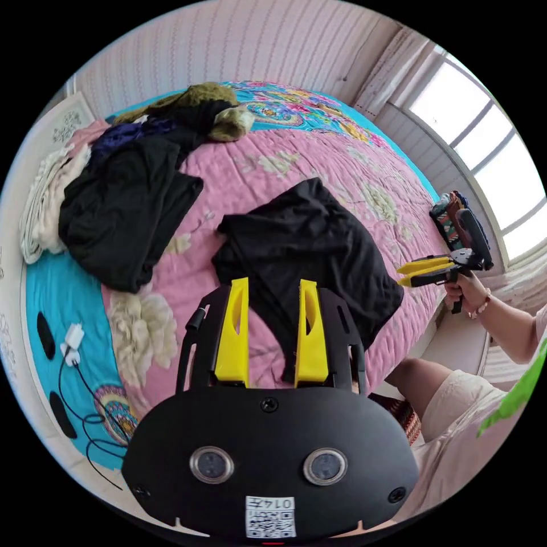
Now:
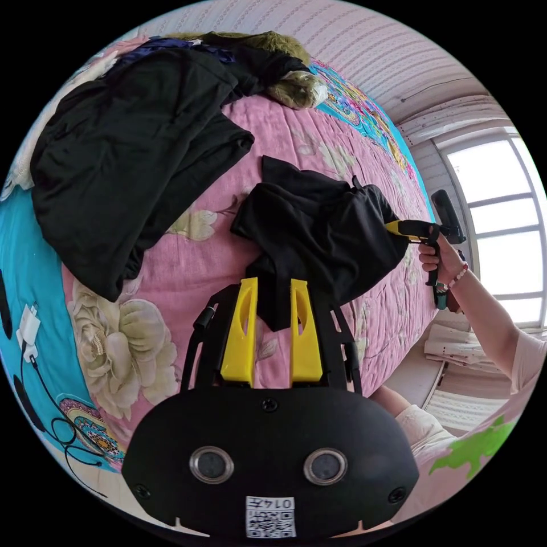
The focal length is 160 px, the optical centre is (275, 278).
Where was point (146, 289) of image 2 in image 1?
[156, 287]
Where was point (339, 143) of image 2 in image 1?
[280, 148]
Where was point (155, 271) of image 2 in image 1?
[160, 276]
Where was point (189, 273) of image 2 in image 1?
[180, 272]
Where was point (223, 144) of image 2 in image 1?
[184, 192]
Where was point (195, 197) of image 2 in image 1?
[175, 228]
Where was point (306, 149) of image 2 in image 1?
[248, 167]
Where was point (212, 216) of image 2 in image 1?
[188, 235]
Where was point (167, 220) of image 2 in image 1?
[162, 246]
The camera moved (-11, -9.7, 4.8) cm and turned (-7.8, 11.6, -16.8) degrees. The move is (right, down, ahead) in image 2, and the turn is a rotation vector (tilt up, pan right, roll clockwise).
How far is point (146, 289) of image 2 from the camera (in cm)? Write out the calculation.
Same point in image 1: (156, 287)
Lens distortion: too large to triangulate
Estimated depth ≈ 14.9 cm
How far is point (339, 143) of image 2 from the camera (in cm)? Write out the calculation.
Same point in image 1: (280, 148)
Lens distortion: too large to triangulate
Estimated depth ≈ 32.6 cm
